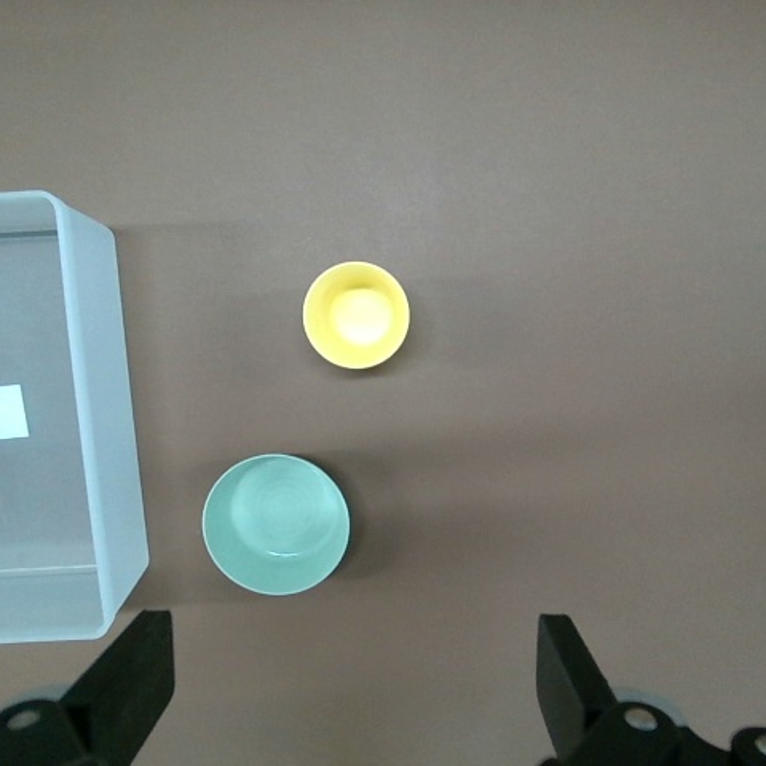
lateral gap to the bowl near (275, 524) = Left by 10 cm
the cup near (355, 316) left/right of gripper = Left
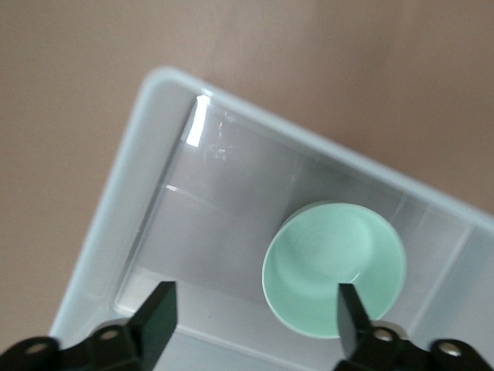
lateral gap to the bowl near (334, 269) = Right by 6 cm
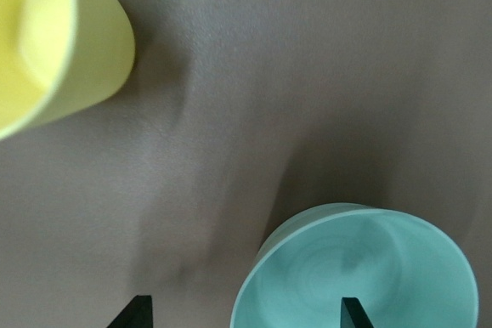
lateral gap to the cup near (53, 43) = Left by 8 cm
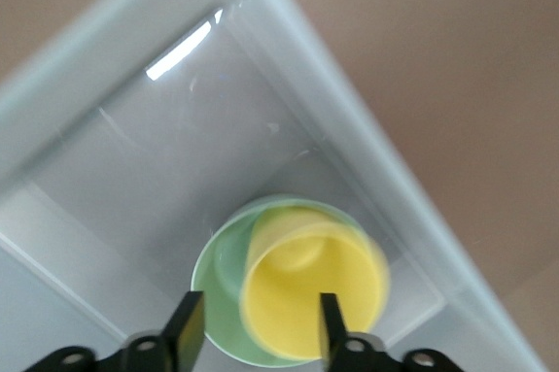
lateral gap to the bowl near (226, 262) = Left by 3 cm
